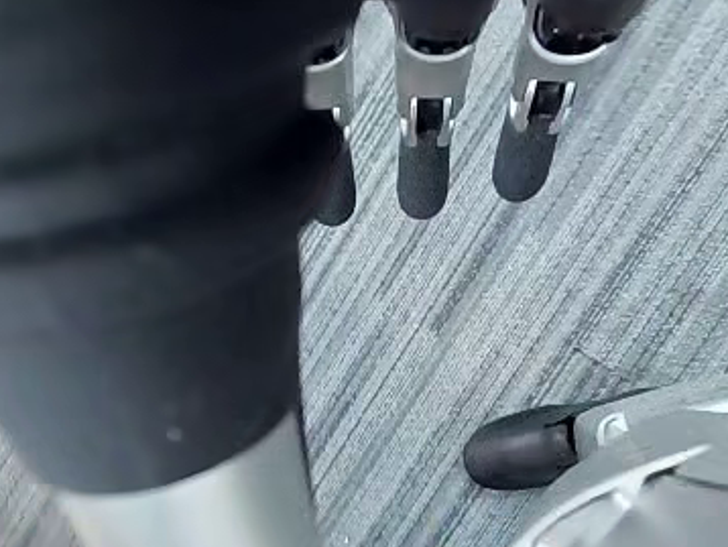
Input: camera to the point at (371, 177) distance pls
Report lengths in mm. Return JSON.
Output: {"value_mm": 669}
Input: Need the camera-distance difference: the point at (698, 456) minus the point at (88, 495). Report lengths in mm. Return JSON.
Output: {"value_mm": 160}
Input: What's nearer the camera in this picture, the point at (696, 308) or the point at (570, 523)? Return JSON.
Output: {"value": "point at (570, 523)"}
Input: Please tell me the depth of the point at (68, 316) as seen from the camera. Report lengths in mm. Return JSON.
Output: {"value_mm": 40}
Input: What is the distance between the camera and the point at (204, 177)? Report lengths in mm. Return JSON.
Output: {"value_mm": 46}
